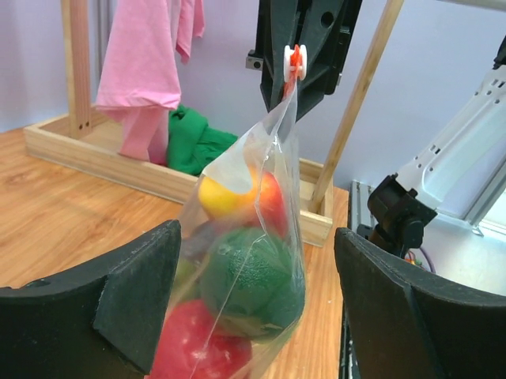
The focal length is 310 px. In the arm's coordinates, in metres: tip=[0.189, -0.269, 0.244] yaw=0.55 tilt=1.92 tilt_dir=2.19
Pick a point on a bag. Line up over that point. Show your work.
Bag: pixel (238, 296)
Spot straight below the gripper: (256, 230)
Error right in the picture ≈ -0.003 m
Error up in the picture ≈ -0.019 m
Picture right, in the arm's axes = (cos(yaw), sin(yaw)) = (cos(0.55), sin(0.55)) = (0.853, 0.523)
Picture up, in the arm's axes = (-sin(yaw), cos(yaw)) = (-0.523, 0.853)
Move = error right × picture right + error up × picture up = -0.003 × (0.853, 0.523) + (-0.019) × (-0.523, 0.853) = (0.007, -0.018) m
Target = tip + move = (0.189, -0.269) + (0.007, -0.018) = (0.196, -0.287) m
Distance to move = √(0.007² + (-0.018)²) = 0.019 m
Lined up already (within 0.02 m)? 0.019 < 0.02, so yes
